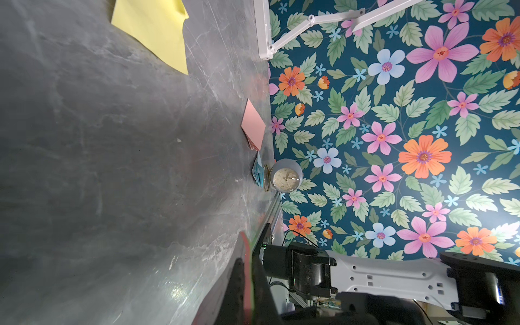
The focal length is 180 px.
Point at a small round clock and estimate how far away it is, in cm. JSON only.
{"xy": [286, 173], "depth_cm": 48.2}
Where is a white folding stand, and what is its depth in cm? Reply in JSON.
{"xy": [361, 19], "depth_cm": 38.6}
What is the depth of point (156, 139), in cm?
16.1
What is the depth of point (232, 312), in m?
0.062
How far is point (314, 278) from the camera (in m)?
0.327
